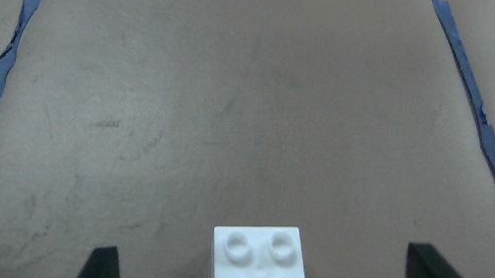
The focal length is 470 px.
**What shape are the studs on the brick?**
Round

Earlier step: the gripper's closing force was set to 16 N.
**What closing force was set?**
16 N

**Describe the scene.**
A white toy brick with two visible round studs sits on a plain grey-brown surface, near the bottom of the view. Strips of blue tape run along the left and right sides. Dark gripper tips show at the two bottom corners.

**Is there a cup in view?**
No, there isn't.

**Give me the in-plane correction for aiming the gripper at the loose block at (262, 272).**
Move 1mm to the right and 6mm down.

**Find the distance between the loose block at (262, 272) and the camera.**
Looks like 164mm.

